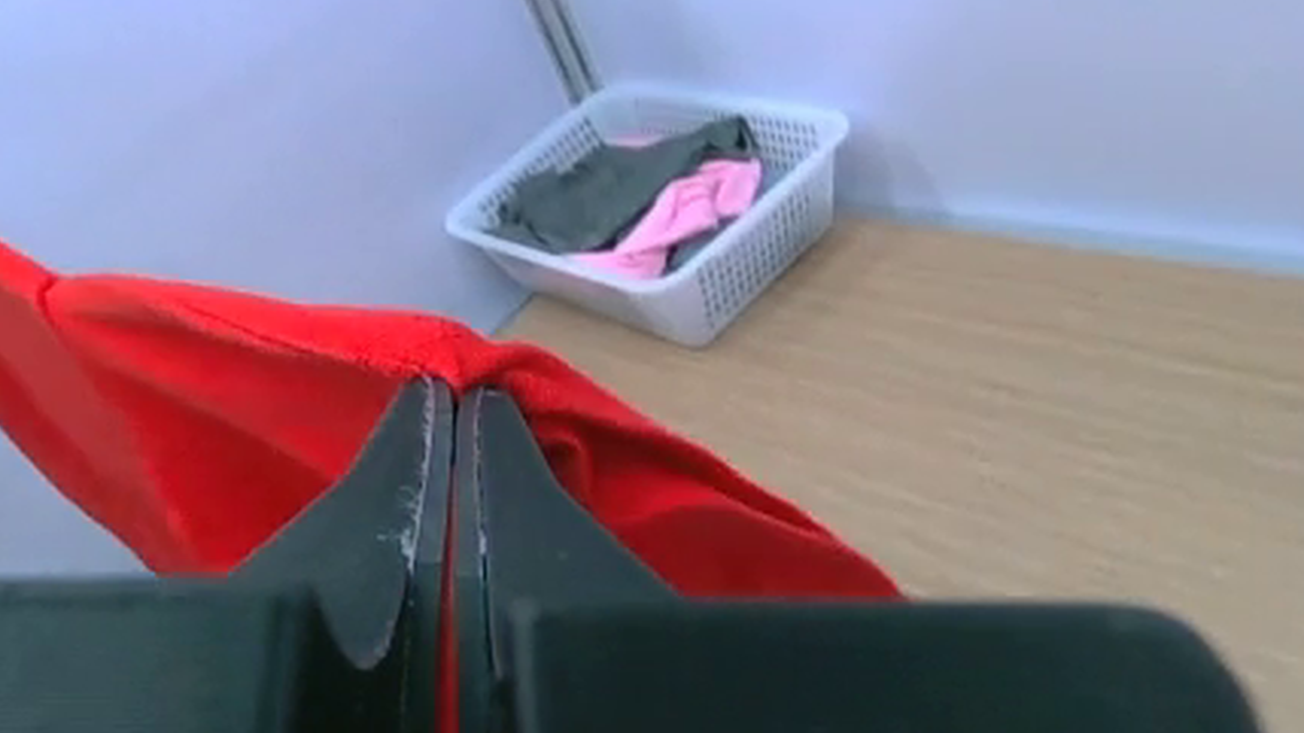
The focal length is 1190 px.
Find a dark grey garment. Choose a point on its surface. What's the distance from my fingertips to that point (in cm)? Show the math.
Where the fingertips would meet: at (453, 398), depth ≈ 14.9 cm
Dark grey garment: at (563, 211), depth ≈ 116.6 cm
Ahead = object depth − fingertip depth = 116.6 − 14.9 = 101.7 cm
Right of the fingertips ≈ 8.9 cm
Down from the fingertips ≈ -6.0 cm
Total distance = √(ahead² + right² + down²) = √(101.7² + 8.9² + (-6.0)²) = 102.3 cm
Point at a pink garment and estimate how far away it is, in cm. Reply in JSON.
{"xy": [724, 187], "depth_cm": 106.3}
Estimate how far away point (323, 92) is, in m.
1.126
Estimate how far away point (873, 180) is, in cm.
110.3
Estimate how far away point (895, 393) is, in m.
0.893
